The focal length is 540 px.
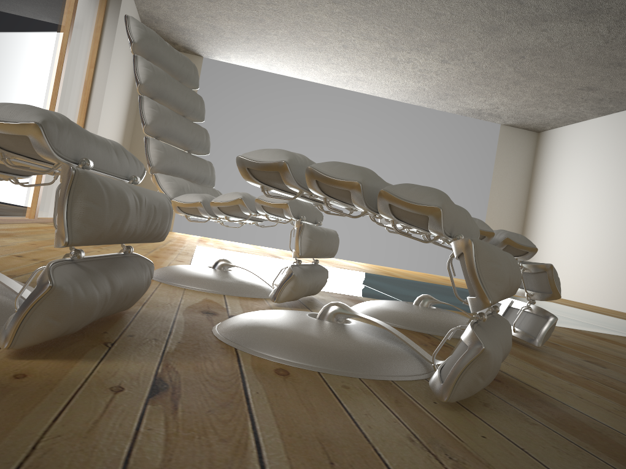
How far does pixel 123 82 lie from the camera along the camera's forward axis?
19.7ft

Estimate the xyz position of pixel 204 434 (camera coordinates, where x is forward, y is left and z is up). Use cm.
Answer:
(66, 13, -24)

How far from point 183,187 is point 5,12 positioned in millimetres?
1951

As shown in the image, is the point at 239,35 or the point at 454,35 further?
the point at 239,35

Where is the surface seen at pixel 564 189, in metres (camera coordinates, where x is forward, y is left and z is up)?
(7.63, -3.53, 0.63)

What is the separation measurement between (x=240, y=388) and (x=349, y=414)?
0.18m

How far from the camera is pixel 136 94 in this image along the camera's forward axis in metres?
7.06

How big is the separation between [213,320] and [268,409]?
0.65 meters

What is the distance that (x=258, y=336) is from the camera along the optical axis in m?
1.15

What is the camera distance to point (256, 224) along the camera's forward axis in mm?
2344

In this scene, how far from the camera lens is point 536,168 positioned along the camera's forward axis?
8361mm

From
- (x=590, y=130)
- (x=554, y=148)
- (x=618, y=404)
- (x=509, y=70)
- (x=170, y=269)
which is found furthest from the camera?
(x=554, y=148)

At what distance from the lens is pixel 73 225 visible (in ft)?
2.69

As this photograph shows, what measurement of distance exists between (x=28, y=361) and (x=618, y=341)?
2717 millimetres

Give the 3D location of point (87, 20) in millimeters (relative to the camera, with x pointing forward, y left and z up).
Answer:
(4721, 1979, 1880)

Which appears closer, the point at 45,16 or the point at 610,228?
the point at 45,16

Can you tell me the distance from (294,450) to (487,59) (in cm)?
588

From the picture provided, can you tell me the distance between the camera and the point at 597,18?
448 cm

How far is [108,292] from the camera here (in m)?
1.02

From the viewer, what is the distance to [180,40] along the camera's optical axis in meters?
6.87

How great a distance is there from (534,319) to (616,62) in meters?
4.51

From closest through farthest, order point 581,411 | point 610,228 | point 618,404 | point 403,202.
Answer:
point 403,202, point 581,411, point 618,404, point 610,228
